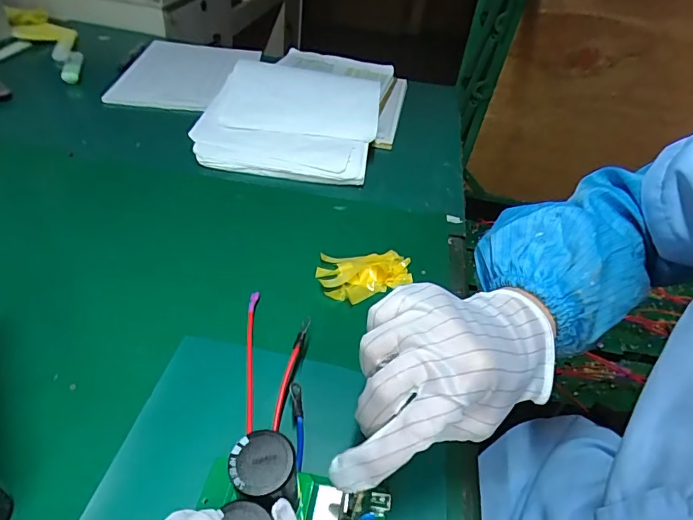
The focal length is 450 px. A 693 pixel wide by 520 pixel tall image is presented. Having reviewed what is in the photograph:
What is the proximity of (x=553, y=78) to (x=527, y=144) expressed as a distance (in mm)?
148

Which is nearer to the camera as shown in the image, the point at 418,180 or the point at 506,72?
the point at 418,180

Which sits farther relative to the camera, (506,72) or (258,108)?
(506,72)

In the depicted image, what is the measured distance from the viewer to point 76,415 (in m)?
0.320

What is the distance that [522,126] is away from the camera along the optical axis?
2.941 ft

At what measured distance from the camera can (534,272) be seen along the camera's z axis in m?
0.318

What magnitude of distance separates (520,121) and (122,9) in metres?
0.846

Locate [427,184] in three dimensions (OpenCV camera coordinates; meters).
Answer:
(0.107, -0.100, 0.599)

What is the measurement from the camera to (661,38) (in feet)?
2.415

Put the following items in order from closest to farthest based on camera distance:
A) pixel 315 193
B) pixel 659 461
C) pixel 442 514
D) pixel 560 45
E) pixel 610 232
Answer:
pixel 659 461 → pixel 442 514 → pixel 610 232 → pixel 315 193 → pixel 560 45

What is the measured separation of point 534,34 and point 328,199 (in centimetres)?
50.5

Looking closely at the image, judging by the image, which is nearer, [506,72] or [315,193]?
[315,193]

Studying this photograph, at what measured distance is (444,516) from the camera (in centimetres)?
28.5

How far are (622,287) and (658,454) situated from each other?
0.424 feet

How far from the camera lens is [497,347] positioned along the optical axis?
252 millimetres

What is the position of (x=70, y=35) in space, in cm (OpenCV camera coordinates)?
(-52.1, -42.4, 85.0)

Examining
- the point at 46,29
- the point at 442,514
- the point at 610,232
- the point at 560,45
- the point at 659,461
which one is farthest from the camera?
the point at 46,29

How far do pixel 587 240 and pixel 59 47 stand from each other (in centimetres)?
92.8

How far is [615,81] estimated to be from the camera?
0.802 m

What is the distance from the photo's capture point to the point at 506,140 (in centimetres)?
93.1

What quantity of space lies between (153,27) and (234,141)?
1.855 ft

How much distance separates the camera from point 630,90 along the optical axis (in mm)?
809

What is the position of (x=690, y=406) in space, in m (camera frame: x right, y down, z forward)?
(0.171, 0.073, 0.224)
